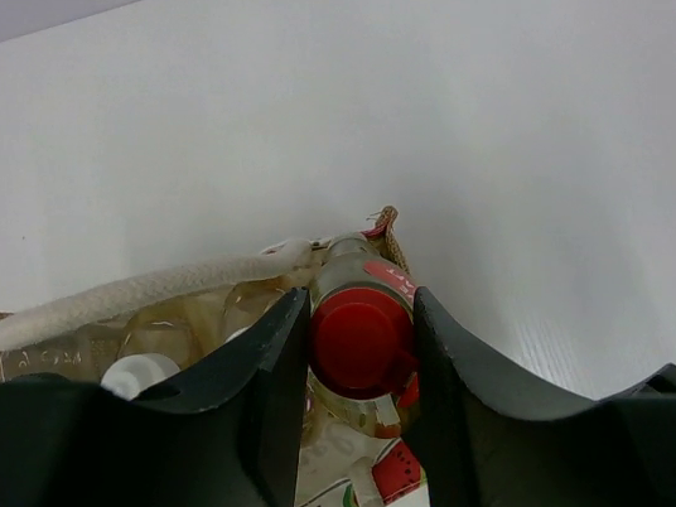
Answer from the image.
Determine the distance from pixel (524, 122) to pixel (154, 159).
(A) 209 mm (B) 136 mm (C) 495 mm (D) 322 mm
D

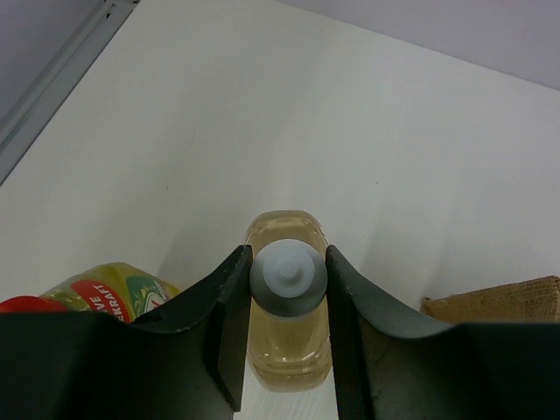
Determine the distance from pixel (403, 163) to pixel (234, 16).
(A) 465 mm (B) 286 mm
B

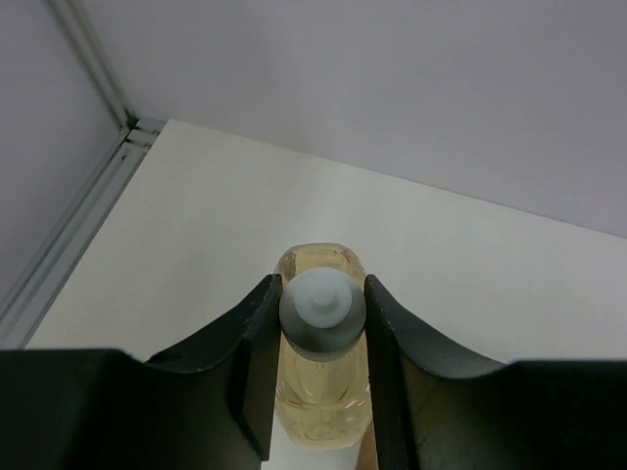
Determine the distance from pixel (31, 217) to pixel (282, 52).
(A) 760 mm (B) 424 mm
B

